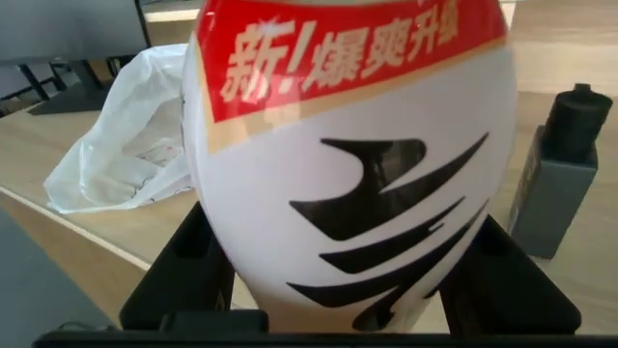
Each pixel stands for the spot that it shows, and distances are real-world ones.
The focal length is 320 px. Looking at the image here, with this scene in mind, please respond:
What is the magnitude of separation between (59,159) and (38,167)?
0.130 ft

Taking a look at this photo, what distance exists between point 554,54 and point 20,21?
3.997 feet

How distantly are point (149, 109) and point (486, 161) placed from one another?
0.643 m

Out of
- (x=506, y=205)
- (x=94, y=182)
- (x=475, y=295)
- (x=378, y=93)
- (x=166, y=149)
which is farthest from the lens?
(x=166, y=149)

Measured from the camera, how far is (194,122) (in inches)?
2.53

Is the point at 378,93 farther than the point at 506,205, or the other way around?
the point at 506,205

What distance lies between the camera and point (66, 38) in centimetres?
80.7

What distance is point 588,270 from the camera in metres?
0.258

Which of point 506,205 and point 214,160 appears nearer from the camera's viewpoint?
point 214,160

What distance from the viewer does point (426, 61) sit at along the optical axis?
5.2 centimetres

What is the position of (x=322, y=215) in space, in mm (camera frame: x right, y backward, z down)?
(3, -61, 7)

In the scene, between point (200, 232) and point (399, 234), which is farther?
point (200, 232)

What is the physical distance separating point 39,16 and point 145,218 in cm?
78.3

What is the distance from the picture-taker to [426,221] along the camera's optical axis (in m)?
0.064

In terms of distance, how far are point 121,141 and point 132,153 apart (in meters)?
0.027

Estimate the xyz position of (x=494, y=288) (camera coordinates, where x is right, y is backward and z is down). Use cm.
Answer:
(4.2, -7.0, 2.5)

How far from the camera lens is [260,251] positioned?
0.229 feet

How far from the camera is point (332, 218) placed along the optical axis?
0.201 feet

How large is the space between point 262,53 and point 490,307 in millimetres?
70

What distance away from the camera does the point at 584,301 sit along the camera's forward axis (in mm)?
240

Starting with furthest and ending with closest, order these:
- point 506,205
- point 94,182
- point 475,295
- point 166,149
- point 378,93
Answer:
point 166,149 > point 94,182 > point 506,205 > point 475,295 > point 378,93

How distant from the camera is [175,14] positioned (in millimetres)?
654

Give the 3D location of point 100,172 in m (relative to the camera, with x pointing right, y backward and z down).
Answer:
(-0.312, -0.482, -0.006)
